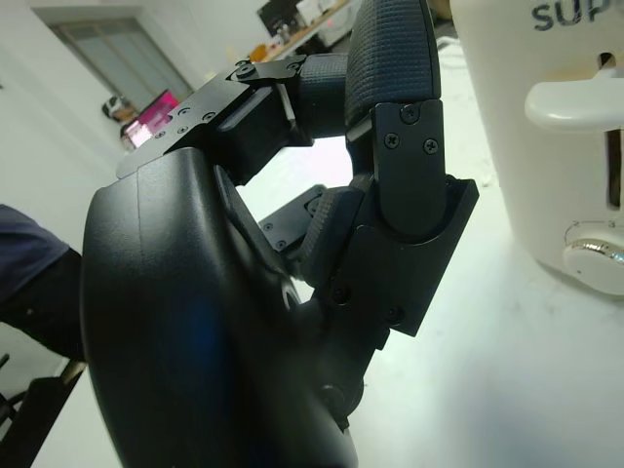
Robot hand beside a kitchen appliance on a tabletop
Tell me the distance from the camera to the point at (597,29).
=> It's about 78 millimeters away.
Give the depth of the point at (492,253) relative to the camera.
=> I'd say 209 millimeters.
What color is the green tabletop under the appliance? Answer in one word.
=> White
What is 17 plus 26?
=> Adding 17 and 26 gives 43.
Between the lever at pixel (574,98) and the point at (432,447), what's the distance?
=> Somewhere around 170 millimeters.
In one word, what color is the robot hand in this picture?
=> Black
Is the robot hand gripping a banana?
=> No, there's no banana.
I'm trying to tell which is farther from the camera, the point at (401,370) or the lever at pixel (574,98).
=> Probably the point at (401,370).
